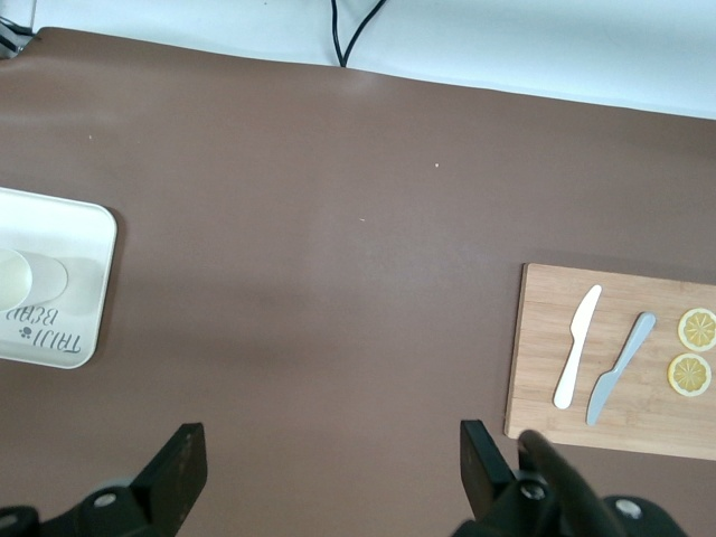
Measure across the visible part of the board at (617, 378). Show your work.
Real span ≈ 23.8 cm
Endpoints: (609, 447), (629, 275)
Apparent span = √((629 − 609)² + (447 − 275)²) = 173 px
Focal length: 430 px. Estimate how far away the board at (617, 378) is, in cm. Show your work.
Depth = focal length × real span / apparent span = 430 × 23.8 / 173 = 59.2 cm
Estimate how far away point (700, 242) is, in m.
0.604
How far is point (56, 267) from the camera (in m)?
0.558
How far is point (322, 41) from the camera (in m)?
0.593
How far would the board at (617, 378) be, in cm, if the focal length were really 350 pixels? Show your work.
Depth = focal length × real span / apparent span = 350 × 23.8 / 173 = 48.2 cm
